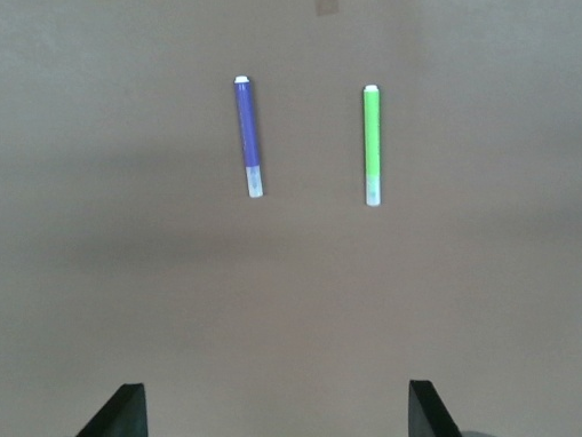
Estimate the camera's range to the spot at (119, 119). Around 0.500 m.
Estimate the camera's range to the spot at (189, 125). Around 0.497 m.
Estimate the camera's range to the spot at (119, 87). Around 0.490 m.
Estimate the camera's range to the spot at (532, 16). Around 0.443 m.
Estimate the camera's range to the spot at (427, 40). Around 0.457 m.
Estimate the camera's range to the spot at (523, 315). Around 0.547 m.
